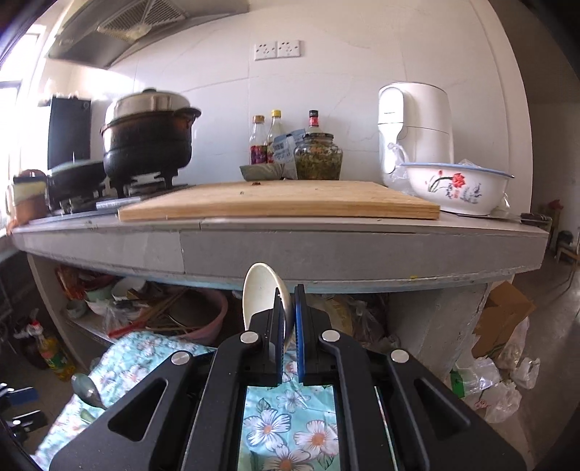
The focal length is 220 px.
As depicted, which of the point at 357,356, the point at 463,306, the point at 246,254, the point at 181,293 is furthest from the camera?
the point at 181,293

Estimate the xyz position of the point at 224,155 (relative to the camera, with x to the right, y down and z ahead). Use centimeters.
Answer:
(-23.2, -31.2, 76.3)

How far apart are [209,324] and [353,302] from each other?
0.377 meters

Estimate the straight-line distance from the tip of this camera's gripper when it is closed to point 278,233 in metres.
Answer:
0.115

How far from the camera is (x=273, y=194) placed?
0.298m

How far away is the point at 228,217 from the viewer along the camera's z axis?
0.246 metres

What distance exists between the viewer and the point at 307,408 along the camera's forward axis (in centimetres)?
27.1

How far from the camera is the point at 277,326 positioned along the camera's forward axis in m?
0.086

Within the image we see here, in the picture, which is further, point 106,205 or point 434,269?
point 106,205

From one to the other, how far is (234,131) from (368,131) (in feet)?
1.578

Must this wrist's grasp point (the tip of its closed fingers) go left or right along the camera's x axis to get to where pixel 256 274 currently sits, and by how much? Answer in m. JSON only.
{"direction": "left", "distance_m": 0.022}

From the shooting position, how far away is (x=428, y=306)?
1.094 ft

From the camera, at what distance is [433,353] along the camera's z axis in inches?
13.30

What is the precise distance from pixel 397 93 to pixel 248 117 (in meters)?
0.518

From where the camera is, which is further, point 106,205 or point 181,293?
point 181,293

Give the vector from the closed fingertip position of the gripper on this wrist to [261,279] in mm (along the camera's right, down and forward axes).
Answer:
(-18, -10, 19)

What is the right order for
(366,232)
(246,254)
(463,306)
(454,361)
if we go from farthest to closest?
(454,361) > (463,306) > (246,254) > (366,232)

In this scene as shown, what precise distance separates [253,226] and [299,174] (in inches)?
14.91

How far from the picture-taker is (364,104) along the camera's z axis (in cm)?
65.3

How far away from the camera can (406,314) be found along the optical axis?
43.0 cm

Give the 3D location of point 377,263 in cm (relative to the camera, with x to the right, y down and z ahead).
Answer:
(10.1, 2.7, 23.3)

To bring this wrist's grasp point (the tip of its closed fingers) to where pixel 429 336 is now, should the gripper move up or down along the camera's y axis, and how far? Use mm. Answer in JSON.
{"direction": "down", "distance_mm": 143}

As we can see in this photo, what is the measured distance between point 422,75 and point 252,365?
1011 mm

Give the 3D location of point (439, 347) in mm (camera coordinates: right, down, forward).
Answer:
(304, 216, 331)

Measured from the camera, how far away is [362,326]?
51.1 cm

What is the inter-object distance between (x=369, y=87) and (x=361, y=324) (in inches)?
30.65

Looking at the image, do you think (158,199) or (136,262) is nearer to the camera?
(136,262)
